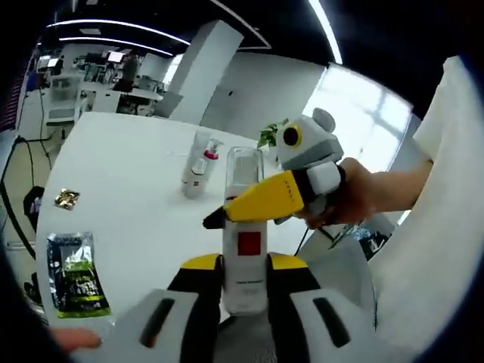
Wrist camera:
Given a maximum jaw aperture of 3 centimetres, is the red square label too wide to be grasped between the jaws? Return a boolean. false
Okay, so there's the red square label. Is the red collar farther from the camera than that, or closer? farther
